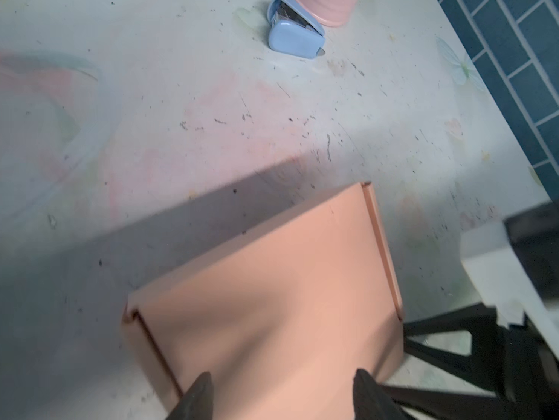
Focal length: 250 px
does the peach panel at [274, 302] sit further than 29cm away from the lens
Return JSON. Answer: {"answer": false}
Does the surface at [83, 130] appear closer to the camera than the surface at [297, 150] in this picture? Return JSON. Answer: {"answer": true}
Range to the surface at [173, 354] (centimeters)? Return JSON. Answer: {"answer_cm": 11.0}
I need to know which is nearer the camera, the surface at [556, 51] or the surface at [21, 119]. Return JSON. Answer: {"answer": "surface at [21, 119]"}
What depth would a depth sensor at the camera report for the surface at [549, 26] (centimeters)? Return JSON. Answer: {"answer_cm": 43.0}
What depth does the camera see the surface at [277, 59] at (centimeters)? Return JSON. Answer: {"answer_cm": 27.8}
For the log: distance between the peach panel at [274, 302] and the surface at [297, 150] (centimeters)? Return JSON. Answer: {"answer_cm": 15.2}
